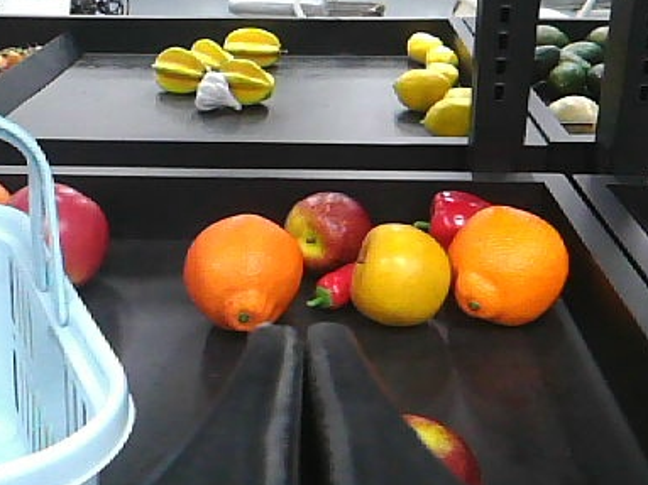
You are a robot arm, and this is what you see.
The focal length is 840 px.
**Which of the yellow apple near (400,274) and the point at (102,115) is the camera farther from?**
the point at (102,115)

**Along the viewing direction, how far away is the point at (0,335)?**
about 522 millimetres

**Measure how far the yellow apple near (400,274) and the point at (87,438) are from each other.**
about 359 millimetres

**How much extra depth does the point at (82,19) have over the point at (638,41)?**
about 733 millimetres

